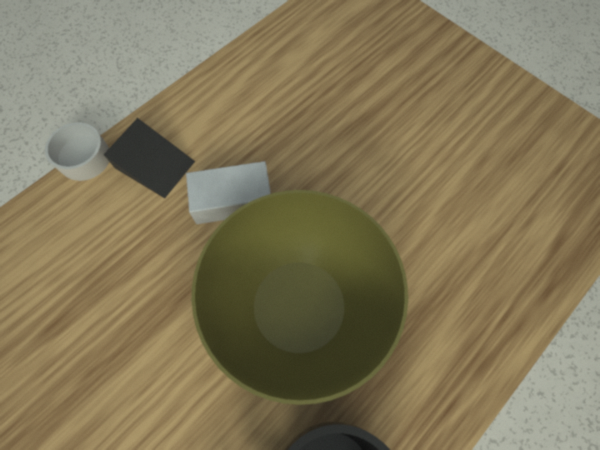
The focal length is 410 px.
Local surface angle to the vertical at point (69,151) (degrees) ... 90
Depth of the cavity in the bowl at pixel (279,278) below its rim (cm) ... 6.4
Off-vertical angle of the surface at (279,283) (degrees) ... 90
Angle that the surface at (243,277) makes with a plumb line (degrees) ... 39
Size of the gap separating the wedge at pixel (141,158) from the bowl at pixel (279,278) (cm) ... 9.2
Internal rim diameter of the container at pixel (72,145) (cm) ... 4.1
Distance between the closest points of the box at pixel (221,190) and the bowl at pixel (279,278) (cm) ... 2.2
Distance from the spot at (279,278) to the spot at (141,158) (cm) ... 15.7
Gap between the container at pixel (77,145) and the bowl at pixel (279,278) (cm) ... 14.5
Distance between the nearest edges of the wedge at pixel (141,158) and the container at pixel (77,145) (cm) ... 0.7
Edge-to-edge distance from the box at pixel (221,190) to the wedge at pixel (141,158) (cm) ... 1.4
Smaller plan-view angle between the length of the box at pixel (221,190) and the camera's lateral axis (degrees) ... 10
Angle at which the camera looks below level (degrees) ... 68
